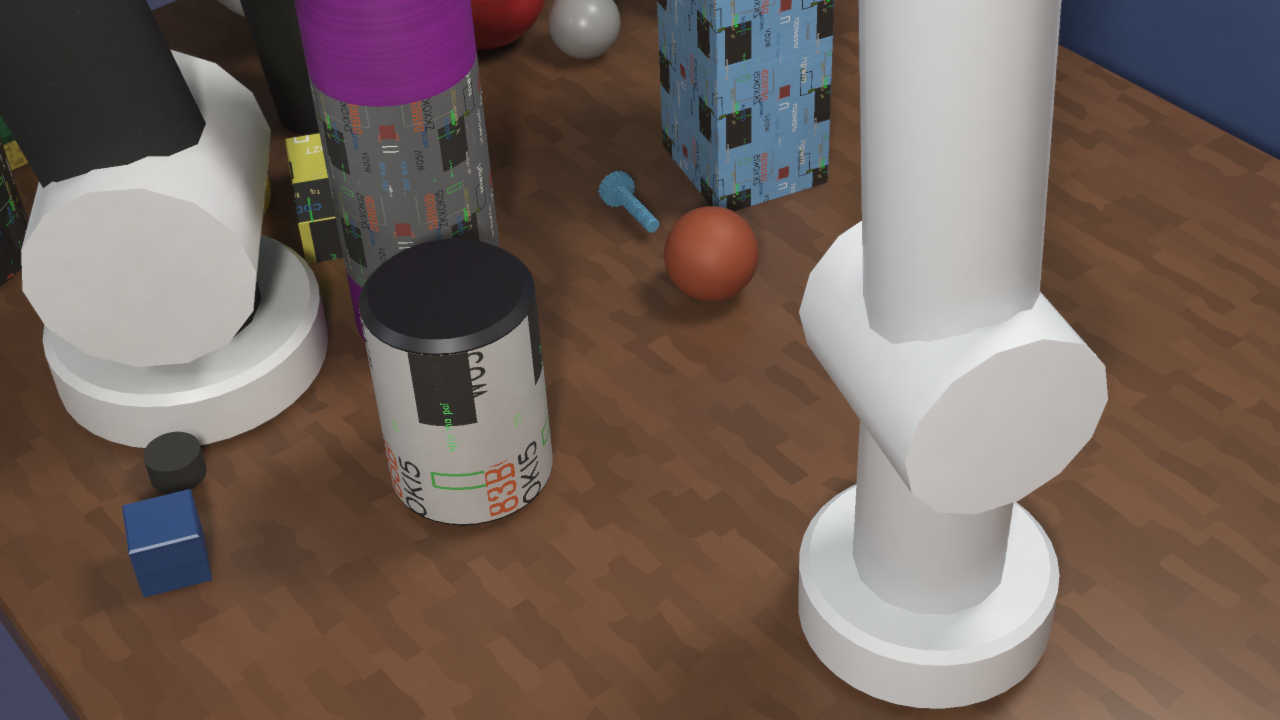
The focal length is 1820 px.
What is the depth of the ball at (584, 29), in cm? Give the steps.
Physical span ~ 4.1 cm
Edge pixels: (549, 29), (619, 29)
Apparent span = 619 - 549 = 70 px
Depth = focal length * physical span / apparent span = 1820 * 4.1 / 70 = 106.6 cm
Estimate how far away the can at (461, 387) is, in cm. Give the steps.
Physical span ~ 12.6 cm
Edge pixels: (437, 240), (484, 522)
Apparent span = sqrt((484 - 437)**2 + (522 - 240)**2) = 286 px
Depth = focal length * physical span / apparent span = 1820 * 12.6 / 286 = 80.2 cm
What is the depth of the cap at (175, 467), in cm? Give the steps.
Physical span ~ 2.8 cm
Edge pixels: (166, 433), (182, 490)
Apparent span = sqrt((182 - 166)**2 + (490 - 433)**2) = 59 px
Depth = focal length * physical span / apparent span = 1820 * 2.8 / 59 = 86.4 cm
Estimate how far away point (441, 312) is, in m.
0.748
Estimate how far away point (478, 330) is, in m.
0.738
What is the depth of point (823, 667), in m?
0.742
